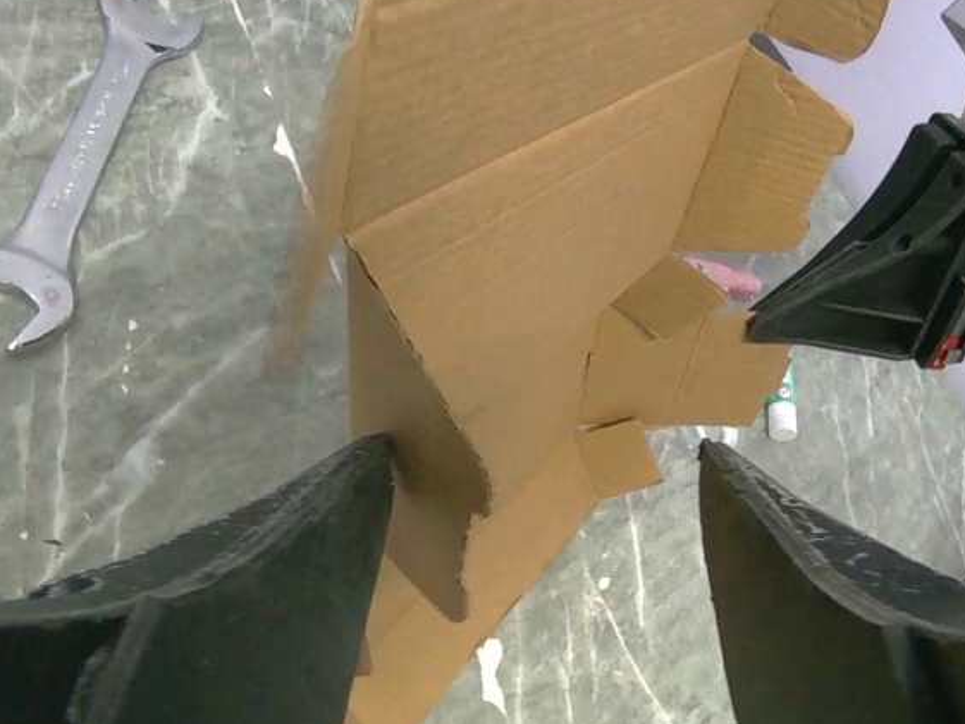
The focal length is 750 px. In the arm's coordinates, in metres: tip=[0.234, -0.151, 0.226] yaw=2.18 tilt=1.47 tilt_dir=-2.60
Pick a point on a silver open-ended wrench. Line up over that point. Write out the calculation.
Silver open-ended wrench: at (64, 190)
Where the gripper would land: (260, 640)
Offset right in the picture: about -0.128 m
Offset up in the picture: about 0.170 m
Picture right, in the arm's axes = (cos(yaw), sin(yaw)) = (cos(2.18), sin(2.18)) = (-0.572, 0.820)
Picture up, in the arm's axes = (-sin(yaw), cos(yaw)) = (-0.820, -0.572)
Move = offset right * picture right + offset up * picture up = -0.128 * (-0.572, 0.820) + 0.170 * (-0.820, -0.572) = (-0.066, -0.202) m
Goal = tip + move = (0.234, -0.151) + (-0.066, -0.202) = (0.168, -0.353) m
Length of the move = sqrt((-0.066)^2 + (-0.202)^2) = 0.213 m
Lined up before the move (within 0.02 m)? 0.213 >= 0.02, so no
